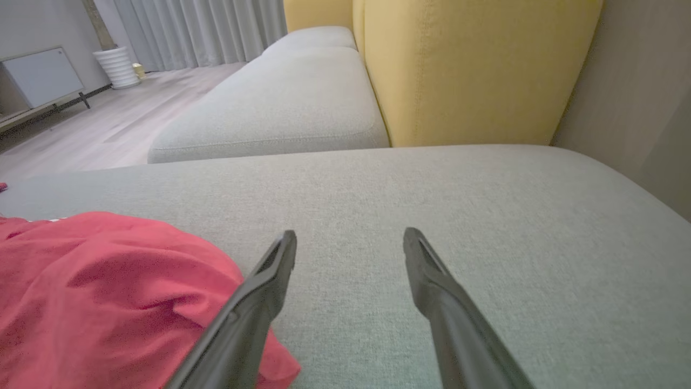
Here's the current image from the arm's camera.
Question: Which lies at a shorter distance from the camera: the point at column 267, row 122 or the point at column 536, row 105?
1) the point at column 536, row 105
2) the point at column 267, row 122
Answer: 1

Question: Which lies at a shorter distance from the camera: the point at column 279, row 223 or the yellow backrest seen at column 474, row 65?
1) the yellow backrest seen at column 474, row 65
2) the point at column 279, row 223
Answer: 2

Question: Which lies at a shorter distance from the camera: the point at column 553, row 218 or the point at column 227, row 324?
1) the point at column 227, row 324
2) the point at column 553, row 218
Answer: 1

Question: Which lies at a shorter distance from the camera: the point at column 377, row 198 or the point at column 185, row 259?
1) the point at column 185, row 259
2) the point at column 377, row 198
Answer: 1

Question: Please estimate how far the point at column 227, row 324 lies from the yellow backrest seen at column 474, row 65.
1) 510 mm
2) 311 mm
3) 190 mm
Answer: 1

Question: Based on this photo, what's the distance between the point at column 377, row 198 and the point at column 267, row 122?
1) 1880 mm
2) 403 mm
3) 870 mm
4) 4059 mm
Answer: 2

